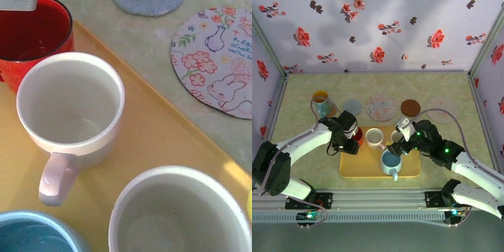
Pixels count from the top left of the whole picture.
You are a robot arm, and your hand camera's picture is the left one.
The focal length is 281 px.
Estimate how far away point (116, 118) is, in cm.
19.9
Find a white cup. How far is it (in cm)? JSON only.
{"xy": [181, 223], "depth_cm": 23.7}
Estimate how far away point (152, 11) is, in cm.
40.1
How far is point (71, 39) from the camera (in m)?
0.27
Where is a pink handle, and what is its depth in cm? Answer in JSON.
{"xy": [59, 179], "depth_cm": 19.1}
